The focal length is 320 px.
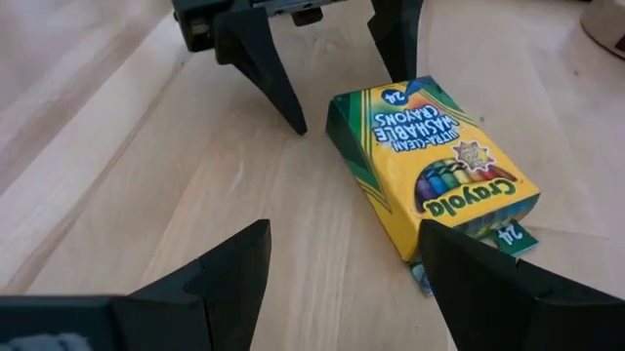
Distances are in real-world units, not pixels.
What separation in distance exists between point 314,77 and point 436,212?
14.5 centimetres

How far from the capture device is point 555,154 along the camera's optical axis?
0.665 feet

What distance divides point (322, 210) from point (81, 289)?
0.116 metres

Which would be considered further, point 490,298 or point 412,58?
point 412,58

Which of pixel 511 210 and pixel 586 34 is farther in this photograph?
pixel 586 34

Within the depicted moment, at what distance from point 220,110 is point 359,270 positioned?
0.137 m

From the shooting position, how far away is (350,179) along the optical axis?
0.183 meters

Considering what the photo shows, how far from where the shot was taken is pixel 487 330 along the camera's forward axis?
2.79 inches

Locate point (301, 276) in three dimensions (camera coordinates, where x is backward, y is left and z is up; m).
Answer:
(-0.147, 0.006, -0.046)

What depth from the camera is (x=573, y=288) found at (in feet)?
0.201

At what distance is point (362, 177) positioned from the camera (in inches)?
6.79

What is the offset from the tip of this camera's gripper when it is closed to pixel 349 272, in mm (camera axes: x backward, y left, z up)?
(-41, -6, -26)

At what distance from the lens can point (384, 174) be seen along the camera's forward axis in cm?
15.2

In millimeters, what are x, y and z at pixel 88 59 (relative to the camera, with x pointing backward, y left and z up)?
(-239, 172, 90)

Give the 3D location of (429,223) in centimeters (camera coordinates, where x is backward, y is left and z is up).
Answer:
(-10.1, -3.7, -1.5)

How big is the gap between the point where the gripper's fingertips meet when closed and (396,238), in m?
0.054

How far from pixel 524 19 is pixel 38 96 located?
420 mm

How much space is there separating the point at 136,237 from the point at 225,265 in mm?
108

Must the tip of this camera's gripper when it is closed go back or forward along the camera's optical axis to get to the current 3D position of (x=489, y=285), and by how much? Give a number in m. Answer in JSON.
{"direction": "back", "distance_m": 0.039}

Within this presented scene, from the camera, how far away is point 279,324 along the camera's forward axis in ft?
0.441

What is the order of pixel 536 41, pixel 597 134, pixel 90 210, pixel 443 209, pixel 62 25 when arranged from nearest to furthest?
pixel 443 209 → pixel 90 210 → pixel 597 134 → pixel 62 25 → pixel 536 41

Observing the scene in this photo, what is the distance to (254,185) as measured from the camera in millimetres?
177

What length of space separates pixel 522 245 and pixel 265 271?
138 millimetres

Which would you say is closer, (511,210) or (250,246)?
(250,246)

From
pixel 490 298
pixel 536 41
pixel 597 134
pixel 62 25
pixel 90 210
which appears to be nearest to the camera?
pixel 490 298

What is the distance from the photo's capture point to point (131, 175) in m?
0.177

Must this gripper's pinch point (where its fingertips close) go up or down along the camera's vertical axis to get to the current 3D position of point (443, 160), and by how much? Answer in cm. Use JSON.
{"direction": "up", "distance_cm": 2.7}
